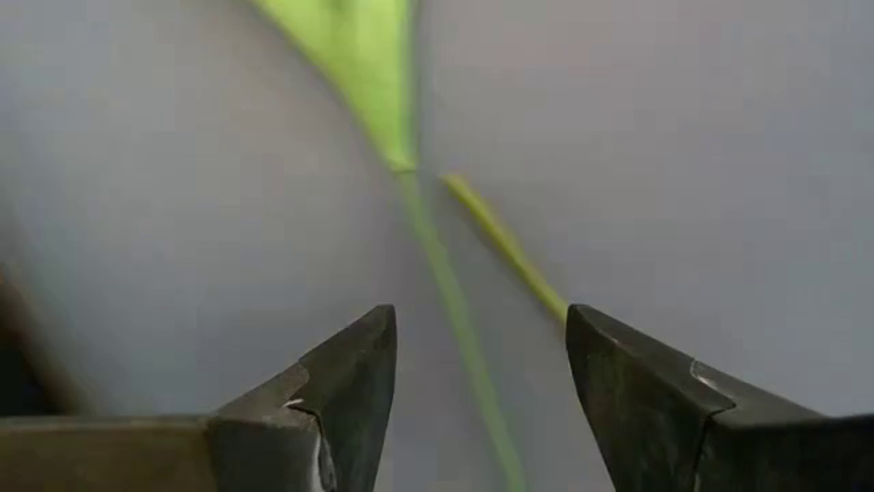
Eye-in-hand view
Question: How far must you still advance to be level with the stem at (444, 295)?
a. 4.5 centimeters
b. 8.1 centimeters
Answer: a. 4.5 centimeters

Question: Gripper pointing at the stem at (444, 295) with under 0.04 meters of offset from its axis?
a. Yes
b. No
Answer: a. Yes

